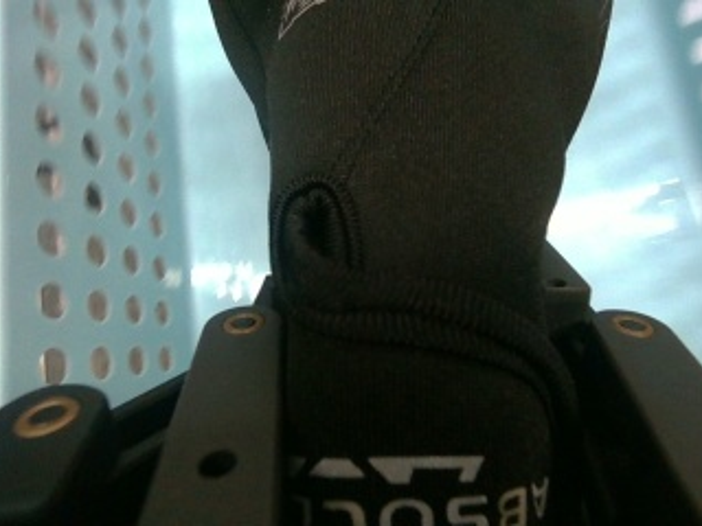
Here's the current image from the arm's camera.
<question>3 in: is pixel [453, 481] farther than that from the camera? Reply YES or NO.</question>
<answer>NO.</answer>
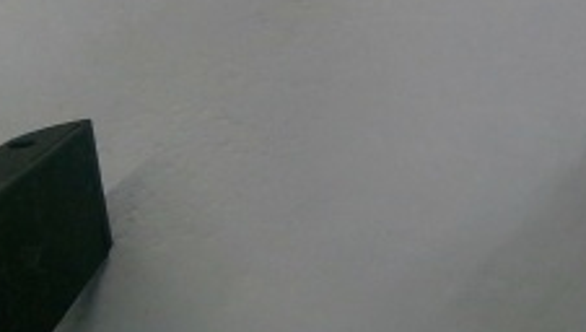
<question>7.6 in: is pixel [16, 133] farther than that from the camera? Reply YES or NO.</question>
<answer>NO.</answer>
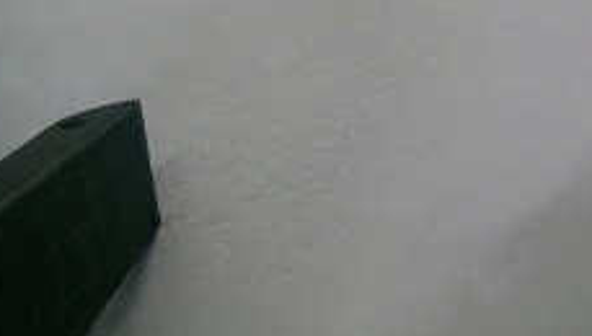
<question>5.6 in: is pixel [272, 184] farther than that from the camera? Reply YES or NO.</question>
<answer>NO.</answer>
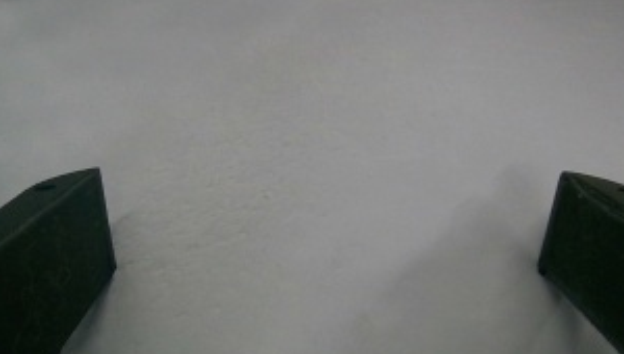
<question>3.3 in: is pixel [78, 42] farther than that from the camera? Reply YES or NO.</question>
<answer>YES.</answer>
